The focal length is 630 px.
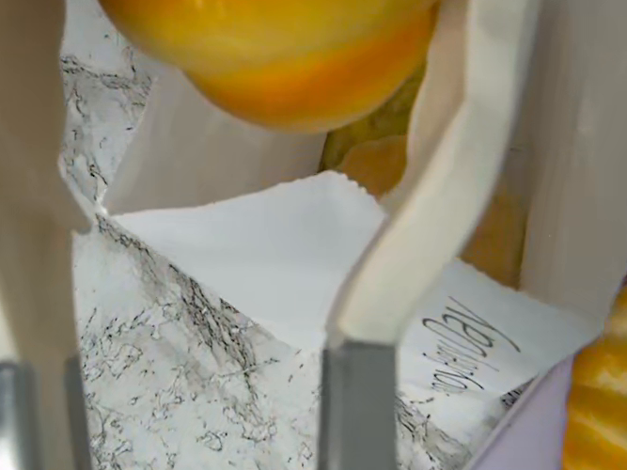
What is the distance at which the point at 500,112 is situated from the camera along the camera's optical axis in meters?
0.07

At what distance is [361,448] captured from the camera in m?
0.07

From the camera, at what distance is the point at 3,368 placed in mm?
61

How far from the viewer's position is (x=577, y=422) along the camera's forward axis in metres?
0.35

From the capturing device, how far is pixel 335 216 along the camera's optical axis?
0.14 metres

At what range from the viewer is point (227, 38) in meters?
0.08

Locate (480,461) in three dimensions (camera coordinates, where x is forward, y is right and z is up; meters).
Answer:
(0.369, 0.086, -0.113)

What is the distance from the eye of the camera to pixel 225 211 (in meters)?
0.14

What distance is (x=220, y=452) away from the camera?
0.39 m

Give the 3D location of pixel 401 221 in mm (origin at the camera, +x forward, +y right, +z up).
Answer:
(68, 8, 2)

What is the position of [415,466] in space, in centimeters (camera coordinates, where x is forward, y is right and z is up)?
(37.5, 5.3, -12.0)

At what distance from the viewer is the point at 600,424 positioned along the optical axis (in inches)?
13.39
